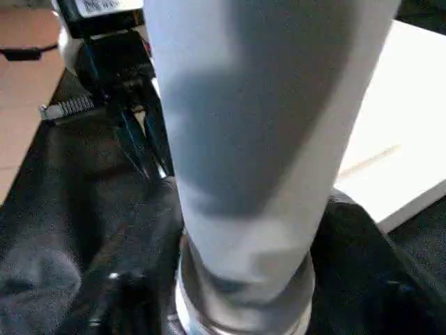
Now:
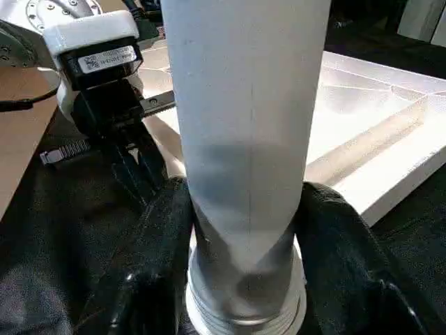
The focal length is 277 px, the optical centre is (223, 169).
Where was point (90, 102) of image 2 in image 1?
[94, 54]
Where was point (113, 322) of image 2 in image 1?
on the gripper
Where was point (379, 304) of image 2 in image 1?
on the gripper
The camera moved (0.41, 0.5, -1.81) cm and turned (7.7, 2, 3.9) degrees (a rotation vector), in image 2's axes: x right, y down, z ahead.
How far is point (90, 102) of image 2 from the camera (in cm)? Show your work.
Match in image 1: (94, 54)
Lens distortion: small
Corrected for the turn = (94, 54) rotated by (-7.7, -2, -3.9) degrees = (82, 103)
Disparity in x = 82 - 90 = -8 px, too small to triangulate
Depth ≈ 19.1 cm
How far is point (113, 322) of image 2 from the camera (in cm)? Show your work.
Match in image 1: it moves with the camera, so can't triangulate
Depth ≈ 4.4 cm
